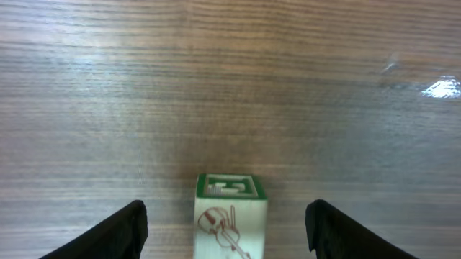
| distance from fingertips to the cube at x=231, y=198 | 0.3 in |
